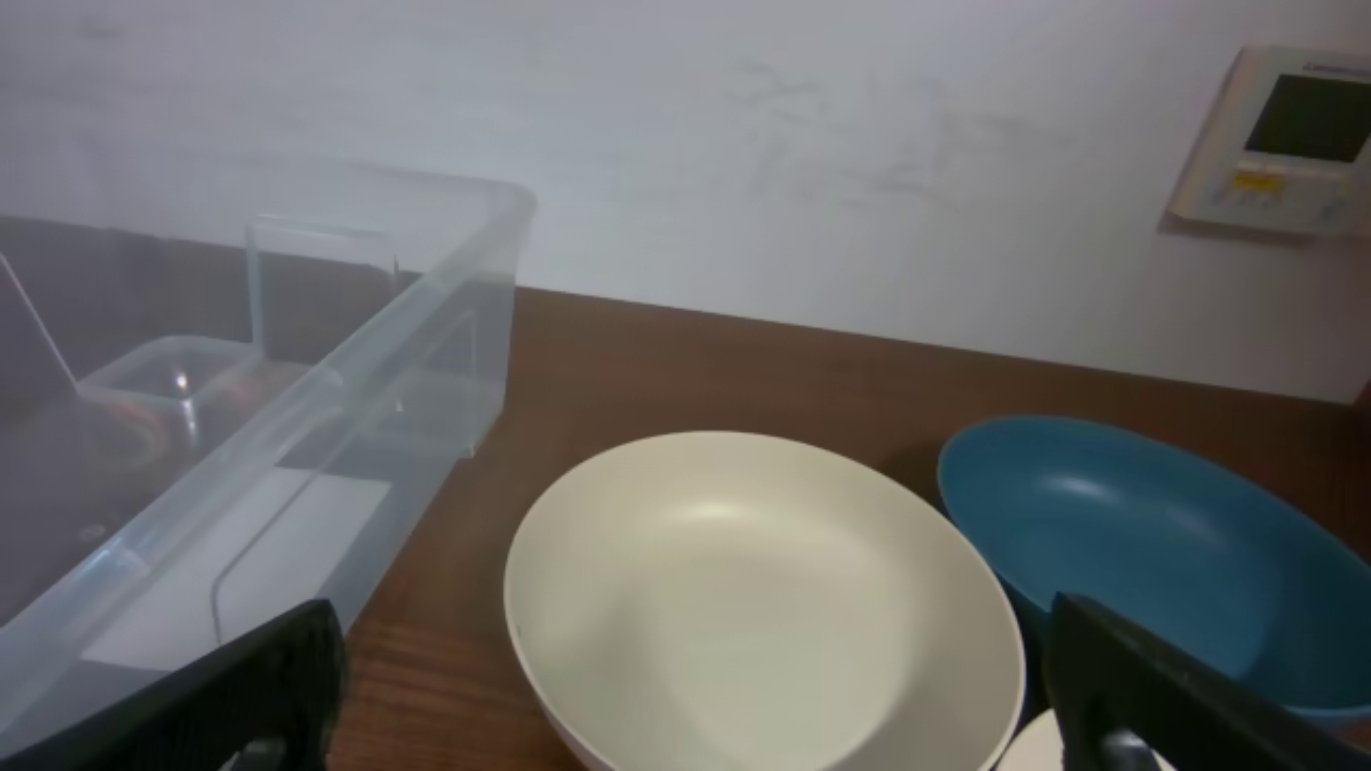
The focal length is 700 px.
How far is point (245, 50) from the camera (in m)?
0.564
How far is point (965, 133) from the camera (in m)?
0.535
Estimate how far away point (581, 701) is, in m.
0.264
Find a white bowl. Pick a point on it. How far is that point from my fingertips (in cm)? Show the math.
Where the fingertips would meet: pixel (677, 638), depth ≈ 9.5 cm
White bowl: pixel (763, 628), depth ≈ 31.7 cm
Forward = object depth - fingertip depth = 31.7 - 9.5 = 22.2 cm
Right of the fingertips ≈ 3.9 cm
Down from the fingertips ≈ 7.7 cm
Distance = √(forward² + right² + down²) = √(22.2² + 3.9² + 7.7²) = 23.8 cm
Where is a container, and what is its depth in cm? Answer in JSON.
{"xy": [260, 300], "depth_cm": 45.2}
